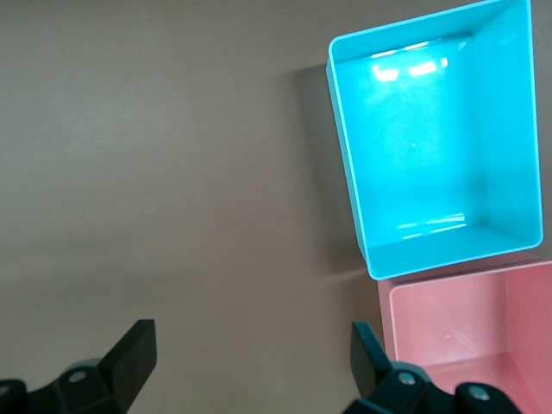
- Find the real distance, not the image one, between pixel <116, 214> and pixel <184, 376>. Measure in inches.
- 12 inches
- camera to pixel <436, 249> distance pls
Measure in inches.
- 19 inches
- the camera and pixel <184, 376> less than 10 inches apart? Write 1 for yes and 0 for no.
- 0
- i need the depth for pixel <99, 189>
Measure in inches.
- 21 inches
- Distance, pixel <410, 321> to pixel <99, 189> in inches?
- 22 inches
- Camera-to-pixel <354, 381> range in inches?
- 24 inches
